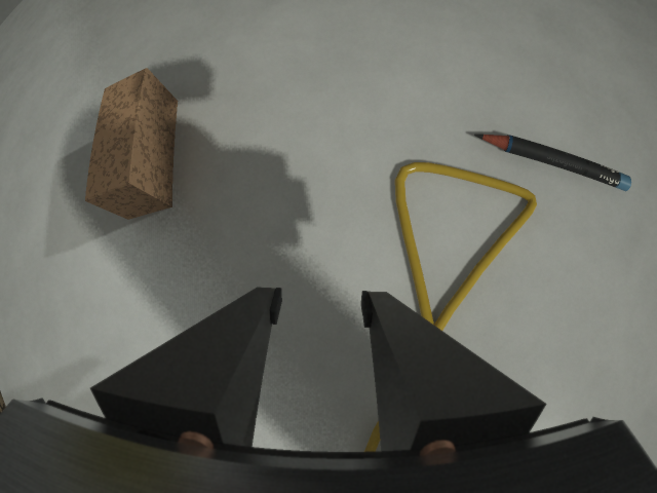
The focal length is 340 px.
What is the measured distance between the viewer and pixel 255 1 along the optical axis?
0.780ft

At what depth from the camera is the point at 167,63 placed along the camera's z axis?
23.7cm

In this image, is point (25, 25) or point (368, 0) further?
point (25, 25)

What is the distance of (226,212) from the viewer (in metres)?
0.197

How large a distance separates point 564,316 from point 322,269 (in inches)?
5.56

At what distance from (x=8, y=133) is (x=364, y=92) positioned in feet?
1.478

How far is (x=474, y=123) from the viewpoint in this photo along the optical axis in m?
0.185

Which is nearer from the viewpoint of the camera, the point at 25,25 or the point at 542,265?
the point at 542,265

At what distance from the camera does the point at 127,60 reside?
0.250m

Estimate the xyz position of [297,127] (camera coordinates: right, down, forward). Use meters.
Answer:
(-0.020, -0.074, 0.202)

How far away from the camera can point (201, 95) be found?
0.221 metres

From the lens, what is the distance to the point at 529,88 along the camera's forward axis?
18.4cm

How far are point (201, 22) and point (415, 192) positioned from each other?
24.6 centimetres

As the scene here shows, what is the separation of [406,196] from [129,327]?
194 mm

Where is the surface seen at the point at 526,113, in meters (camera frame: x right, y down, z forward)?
(0.129, -0.087, 0.181)

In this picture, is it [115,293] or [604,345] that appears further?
[115,293]

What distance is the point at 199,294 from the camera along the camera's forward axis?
0.621 feet

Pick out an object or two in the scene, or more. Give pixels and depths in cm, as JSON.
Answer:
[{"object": "pen", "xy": [558, 159], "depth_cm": 16.3}, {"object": "box", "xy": [133, 148], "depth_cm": 16.6}]
